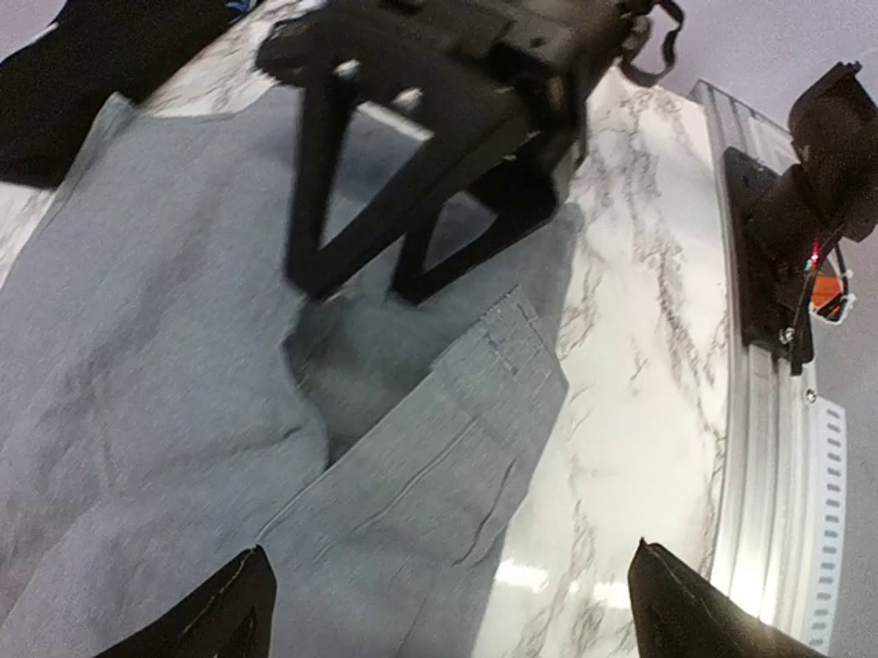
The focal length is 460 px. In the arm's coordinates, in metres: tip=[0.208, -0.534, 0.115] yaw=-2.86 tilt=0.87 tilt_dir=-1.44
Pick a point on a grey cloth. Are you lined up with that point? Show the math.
Grey cloth: pixel (166, 444)
Where the gripper would land if lowered straight down: (413, 559)
Error right in the picture ≈ -0.114 m
Error up in the picture ≈ 0.042 m
Picture right, in the arm's axes = (cos(yaw), sin(yaw)) = (cos(-2.86), sin(-2.86)) = (-0.961, -0.278)
Picture up, in the arm's axes = (-sin(yaw), cos(yaw)) = (0.278, -0.961)
Move = error right × picture right + error up × picture up = -0.114 × (-0.961, -0.278) + 0.042 × (0.278, -0.961) = (0.121, -0.009) m
Goal = tip + move = (0.208, -0.534) + (0.121, -0.009) = (0.329, -0.543) m
Distance to move = √(0.121² + (-0.009)²) = 0.121 m
Lined up (within 0.02 m)? 0.121 ≥ 0.02, so no
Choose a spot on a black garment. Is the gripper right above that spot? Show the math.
Black garment: pixel (107, 47)
Where the gripper would land if lowered straight down: (413, 559)
Error right in the picture ≈ -0.264 m
Error up in the picture ≈ 0.333 m
Picture right, in the arm's axes = (cos(yaw), sin(yaw)) = (cos(-2.86), sin(-2.86)) = (-0.961, -0.278)
Picture up, in the arm's axes = (-sin(yaw), cos(yaw)) = (0.278, -0.961)
Move = error right × picture right + error up × picture up = -0.264 × (-0.961, -0.278) + 0.333 × (0.278, -0.961) = (0.346, -0.247) m
Goal = tip + move = (0.208, -0.534) + (0.346, -0.247) = (0.554, -0.781) m
Distance to move = √(0.346² + (-0.247)²) = 0.425 m
Lined up (within 0.02 m)? 0.425 ≥ 0.02, so no
